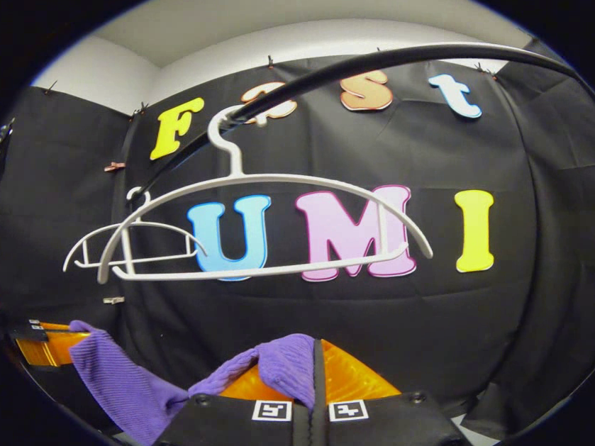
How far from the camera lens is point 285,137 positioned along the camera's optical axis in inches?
28.22

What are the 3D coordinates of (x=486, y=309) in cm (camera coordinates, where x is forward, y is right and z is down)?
(52.1, 64.4, 32.3)

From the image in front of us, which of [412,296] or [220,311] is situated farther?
[220,311]

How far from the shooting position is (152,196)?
81.1 cm

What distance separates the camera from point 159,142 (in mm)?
824

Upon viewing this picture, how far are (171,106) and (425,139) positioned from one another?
1095 mm

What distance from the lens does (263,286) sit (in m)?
0.679

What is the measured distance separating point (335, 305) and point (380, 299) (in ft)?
0.450

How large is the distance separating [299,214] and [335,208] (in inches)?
4.30

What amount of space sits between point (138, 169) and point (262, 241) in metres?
0.705

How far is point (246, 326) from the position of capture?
2.228ft

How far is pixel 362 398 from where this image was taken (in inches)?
2.46

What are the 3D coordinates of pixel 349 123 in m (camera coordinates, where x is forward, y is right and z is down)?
(0.678, 0.166, -0.377)

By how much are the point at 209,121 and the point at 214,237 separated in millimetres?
523

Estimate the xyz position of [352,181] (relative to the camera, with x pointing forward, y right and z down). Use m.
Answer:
(0.664, 0.165, -0.142)

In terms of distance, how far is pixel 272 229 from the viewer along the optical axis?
704mm

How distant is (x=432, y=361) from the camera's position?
0.539m

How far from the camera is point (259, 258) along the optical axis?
0.703 metres

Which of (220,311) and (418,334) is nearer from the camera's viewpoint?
(418,334)

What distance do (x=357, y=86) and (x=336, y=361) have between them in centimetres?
89.4

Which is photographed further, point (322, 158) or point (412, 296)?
point (322, 158)
